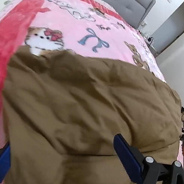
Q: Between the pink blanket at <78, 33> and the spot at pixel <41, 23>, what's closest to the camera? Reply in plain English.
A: For the pink blanket at <78, 33> versus the spot at pixel <41, 23>, closer to the camera is the spot at pixel <41, 23>.
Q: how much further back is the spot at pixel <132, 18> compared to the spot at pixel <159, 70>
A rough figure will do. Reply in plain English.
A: With the spot at pixel <159, 70> set to zero depth, the spot at pixel <132, 18> sits at 42 cm.
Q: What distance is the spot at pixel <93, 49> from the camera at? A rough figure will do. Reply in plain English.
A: In this image, the depth of the spot at pixel <93, 49> is roughly 42 cm.
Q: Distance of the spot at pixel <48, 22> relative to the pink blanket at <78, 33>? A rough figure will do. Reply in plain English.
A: A straight line from the pink blanket at <78, 33> to the spot at pixel <48, 22> would be 13 cm long.
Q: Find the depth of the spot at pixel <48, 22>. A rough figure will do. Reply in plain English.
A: The depth of the spot at pixel <48, 22> is 38 cm.
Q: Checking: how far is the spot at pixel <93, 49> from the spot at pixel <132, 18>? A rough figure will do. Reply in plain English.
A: In the real scene, the spot at pixel <93, 49> and the spot at pixel <132, 18> are separated by 142 cm, point to point.
